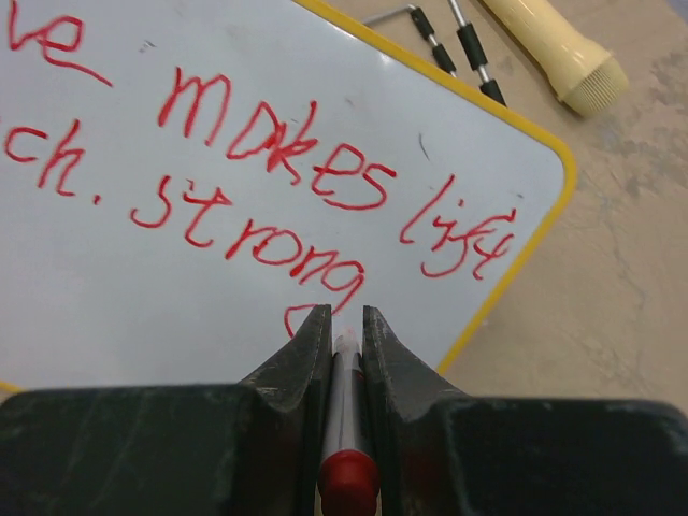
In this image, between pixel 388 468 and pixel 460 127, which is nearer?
pixel 388 468

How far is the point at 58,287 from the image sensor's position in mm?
230

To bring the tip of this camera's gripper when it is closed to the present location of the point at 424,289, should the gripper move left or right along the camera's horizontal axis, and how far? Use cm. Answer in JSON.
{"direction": "right", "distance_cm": 4.2}

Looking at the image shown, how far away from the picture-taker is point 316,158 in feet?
0.682

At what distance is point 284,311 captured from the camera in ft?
0.782

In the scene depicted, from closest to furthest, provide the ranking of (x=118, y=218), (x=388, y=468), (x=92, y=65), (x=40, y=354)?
(x=388, y=468), (x=92, y=65), (x=118, y=218), (x=40, y=354)

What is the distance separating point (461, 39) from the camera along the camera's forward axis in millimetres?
256

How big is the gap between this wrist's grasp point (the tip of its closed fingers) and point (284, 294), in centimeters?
9.3

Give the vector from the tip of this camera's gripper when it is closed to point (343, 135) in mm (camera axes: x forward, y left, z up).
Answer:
(55, 3, 80)

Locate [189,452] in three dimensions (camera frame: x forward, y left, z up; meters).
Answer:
(0.031, 0.012, -0.014)

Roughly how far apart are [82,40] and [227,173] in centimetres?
8.3

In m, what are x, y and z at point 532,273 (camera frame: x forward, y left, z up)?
(0.350, -0.149, -0.007)

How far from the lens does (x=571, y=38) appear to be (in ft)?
1.117

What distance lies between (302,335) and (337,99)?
127 millimetres

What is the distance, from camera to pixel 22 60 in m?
0.187

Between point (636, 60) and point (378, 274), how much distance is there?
13.96 inches

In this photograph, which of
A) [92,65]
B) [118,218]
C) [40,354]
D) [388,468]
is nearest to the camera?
[388,468]

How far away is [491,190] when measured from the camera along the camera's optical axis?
0.715 feet

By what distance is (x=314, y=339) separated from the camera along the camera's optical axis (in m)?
0.111

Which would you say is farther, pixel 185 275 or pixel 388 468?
pixel 185 275

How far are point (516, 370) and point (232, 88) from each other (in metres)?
0.288

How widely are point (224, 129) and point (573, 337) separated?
0.310 meters

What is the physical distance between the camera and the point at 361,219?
221 millimetres

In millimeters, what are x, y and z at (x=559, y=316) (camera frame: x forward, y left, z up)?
(348, -171, -43)

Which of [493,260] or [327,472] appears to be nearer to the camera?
[327,472]

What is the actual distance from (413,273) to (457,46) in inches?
9.63

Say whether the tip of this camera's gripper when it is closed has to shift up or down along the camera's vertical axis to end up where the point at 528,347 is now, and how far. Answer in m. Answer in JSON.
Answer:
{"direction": "down", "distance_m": 0.049}
